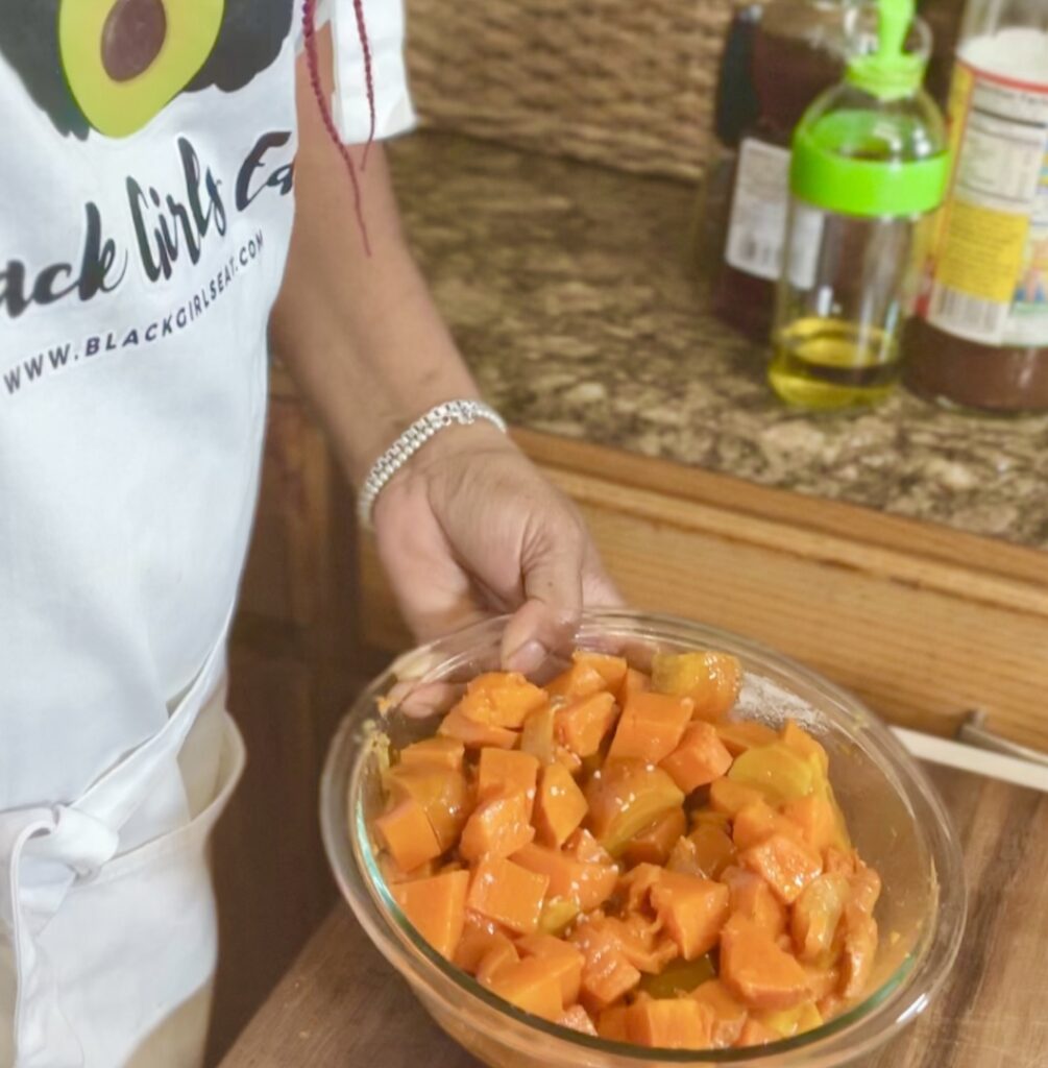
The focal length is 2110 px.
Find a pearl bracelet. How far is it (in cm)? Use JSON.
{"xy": [416, 443], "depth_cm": 87.7}
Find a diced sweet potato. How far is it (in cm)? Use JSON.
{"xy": [569, 876], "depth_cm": 73.0}
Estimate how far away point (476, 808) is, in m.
0.744
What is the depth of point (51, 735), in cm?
73.5
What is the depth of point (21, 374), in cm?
67.4
